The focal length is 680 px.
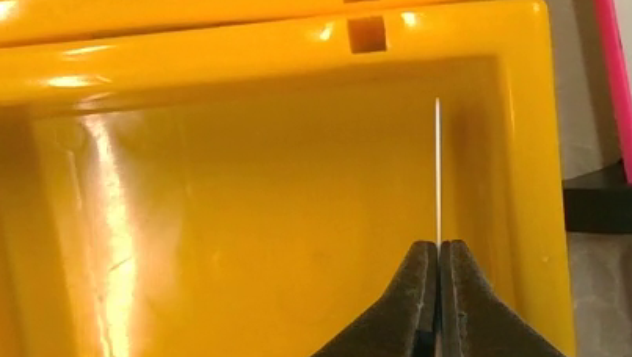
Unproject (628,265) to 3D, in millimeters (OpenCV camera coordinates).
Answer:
(94, 26, 192)

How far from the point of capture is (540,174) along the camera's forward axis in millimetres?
125

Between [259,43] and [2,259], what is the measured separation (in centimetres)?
13.2

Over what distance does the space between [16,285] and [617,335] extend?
0.602 feet

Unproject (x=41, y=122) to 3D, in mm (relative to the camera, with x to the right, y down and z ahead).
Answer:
(-79, -16, 218)

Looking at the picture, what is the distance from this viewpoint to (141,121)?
21.4 centimetres

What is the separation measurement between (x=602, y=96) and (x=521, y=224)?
0.076 metres

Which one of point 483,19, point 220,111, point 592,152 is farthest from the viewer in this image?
point 220,111

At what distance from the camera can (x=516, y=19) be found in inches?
4.84

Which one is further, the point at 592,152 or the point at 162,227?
the point at 162,227

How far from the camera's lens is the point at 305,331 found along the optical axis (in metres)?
0.215

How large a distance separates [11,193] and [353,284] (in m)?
0.105

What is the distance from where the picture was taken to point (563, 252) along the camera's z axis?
0.127 meters

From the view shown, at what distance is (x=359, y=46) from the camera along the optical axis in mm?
131

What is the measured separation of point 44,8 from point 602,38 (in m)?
0.130

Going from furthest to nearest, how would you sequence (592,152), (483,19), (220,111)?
(220,111) > (592,152) > (483,19)

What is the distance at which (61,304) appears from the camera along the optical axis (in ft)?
0.734

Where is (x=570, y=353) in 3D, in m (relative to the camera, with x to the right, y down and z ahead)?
(0.050, 0.035, 0.128)

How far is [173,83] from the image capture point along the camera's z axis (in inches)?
5.26

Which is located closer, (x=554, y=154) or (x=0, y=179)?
(x=554, y=154)

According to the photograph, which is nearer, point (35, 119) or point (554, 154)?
point (554, 154)

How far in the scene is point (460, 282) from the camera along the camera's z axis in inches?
4.40

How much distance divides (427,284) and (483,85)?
0.046 meters
